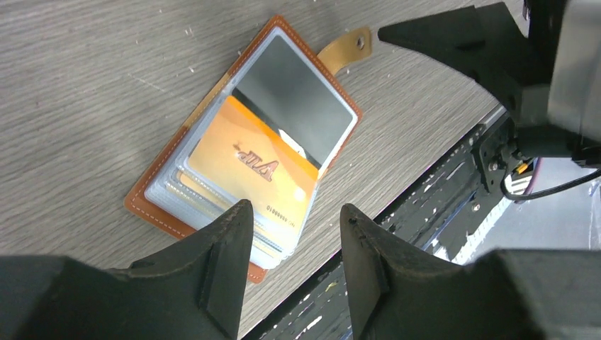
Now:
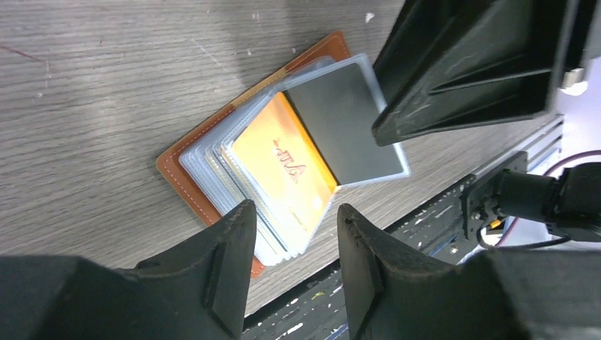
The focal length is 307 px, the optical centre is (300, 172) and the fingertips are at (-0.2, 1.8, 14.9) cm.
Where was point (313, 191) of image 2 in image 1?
[292, 184]
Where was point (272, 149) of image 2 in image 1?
[234, 154]
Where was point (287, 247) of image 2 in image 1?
[281, 248]
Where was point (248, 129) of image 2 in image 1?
[201, 142]
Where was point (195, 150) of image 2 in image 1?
[157, 182]
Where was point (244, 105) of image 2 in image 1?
[197, 121]
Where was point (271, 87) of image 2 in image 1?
[219, 95]
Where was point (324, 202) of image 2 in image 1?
[307, 192]
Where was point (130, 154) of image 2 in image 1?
[97, 200]
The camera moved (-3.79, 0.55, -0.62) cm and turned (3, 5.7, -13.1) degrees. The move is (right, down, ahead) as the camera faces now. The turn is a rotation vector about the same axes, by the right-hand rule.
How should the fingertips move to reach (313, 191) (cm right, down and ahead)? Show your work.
Match in image 1: (292, 184)
Lens distortion: small
With the camera's turn undone = (292, 184) rotated by (-3, -5.7, 13.1) degrees = (257, 195)
Disparity in x = 257 − 313 = -56 px
Pixels from centre = 257 − 300 = -43 px
Depth = (focal length × move right − pixels from centre × move ahead) / disparity = (307 × (-3.79) − (-43) × (-0.62)) / (-56) = (-1163.53 − 26.66) / (-56) = -1190.19 / (-56) = 21.3 cm
Right of the camera = (x − centre x) × depth / focal length = (313 − 300) × 21.3 / 307 = 0.9 cm
Down from the camera = (y − centre y) × depth / focal length = (191 − 172) × 21.3 / 307 = 1.3 cm
From the fingertips = (right, down, depth) − fingertips = (0.9, 1.3, 21.3) − (-0.2, 1.8, 14.9) = (1.1, -0.5, 6.4) cm
Between the fingers? no
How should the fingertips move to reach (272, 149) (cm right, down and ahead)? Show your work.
Match in image 1: (234, 154)
Lens distortion: small
With the camera's turn undone = (234, 154) rotated by (-3, -5.7, 13.1) degrees = (206, 151)
Disparity in x = 206 − 272 = -66 px
Pixels from centre = 206 − 300 = -94 px
Depth = (focal length × move right − pixels from centre × move ahead) / disparity = (307 × (-3.79) − (-94) × (-0.62)) / (-66) = (-1163.53 − 58.28) / (-66) = -1221.81 / (-66) = 18.5 cm
Right of the camera = (x − centre x) × depth / focal length = (272 − 300) × 18.5 / 307 = -1.7 cm
Down from the camera = (y − centre y) × depth / focal length = (149 − 172) × 18.5 / 307 = -1.4 cm
From the fingertips = (right, down, depth) − fingertips = (-1.7, -1.4, 18.5) − (-0.2, 1.8, 14.9) = (-1.5, -3.2, 3.6) cm
Between the fingers? no
